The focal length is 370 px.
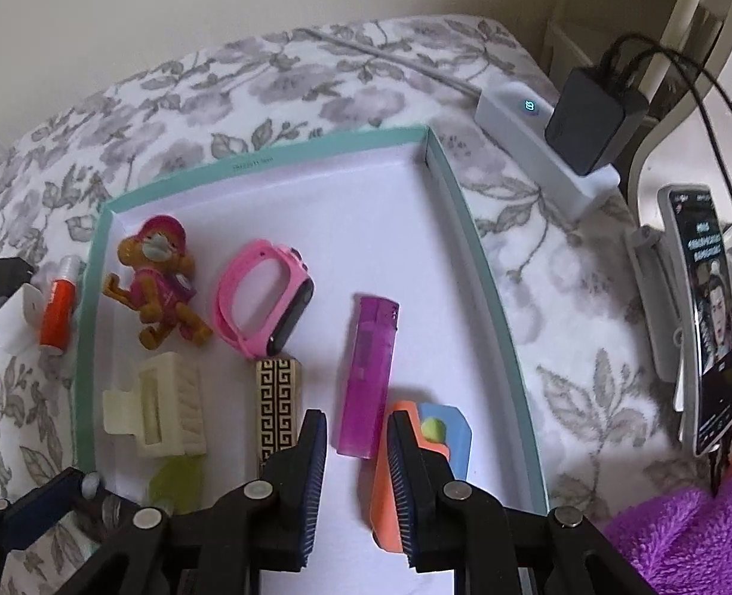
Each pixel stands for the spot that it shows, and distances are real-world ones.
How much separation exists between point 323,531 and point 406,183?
0.685 feet

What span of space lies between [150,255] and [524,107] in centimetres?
26.6

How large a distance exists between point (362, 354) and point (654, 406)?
0.609ft

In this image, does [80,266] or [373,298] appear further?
[80,266]

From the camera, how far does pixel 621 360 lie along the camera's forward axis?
7.13 inches

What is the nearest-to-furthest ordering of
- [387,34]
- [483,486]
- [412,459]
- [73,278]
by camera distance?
[412,459]
[483,486]
[73,278]
[387,34]

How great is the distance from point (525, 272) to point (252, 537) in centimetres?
19.8

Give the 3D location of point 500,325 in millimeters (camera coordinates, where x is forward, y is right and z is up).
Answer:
(168, 65, -13)

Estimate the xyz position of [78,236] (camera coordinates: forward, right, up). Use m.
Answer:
(0.235, -0.238, 0.057)

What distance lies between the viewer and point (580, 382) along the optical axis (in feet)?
0.58

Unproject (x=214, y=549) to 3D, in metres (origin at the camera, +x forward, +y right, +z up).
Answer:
(0.054, -0.029, -0.048)

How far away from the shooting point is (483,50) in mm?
308

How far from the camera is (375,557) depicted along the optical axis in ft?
0.48

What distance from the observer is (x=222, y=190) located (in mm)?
228

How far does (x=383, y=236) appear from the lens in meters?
0.21

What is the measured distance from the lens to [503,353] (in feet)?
0.55

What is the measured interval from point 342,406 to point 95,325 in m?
0.16

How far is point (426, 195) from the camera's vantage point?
0.23m

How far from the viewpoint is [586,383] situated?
0.18m

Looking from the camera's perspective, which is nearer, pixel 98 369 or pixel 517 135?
pixel 98 369

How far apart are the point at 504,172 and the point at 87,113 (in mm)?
464

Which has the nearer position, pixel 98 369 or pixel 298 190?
pixel 98 369

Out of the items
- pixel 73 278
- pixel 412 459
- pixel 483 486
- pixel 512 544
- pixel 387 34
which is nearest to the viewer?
pixel 512 544
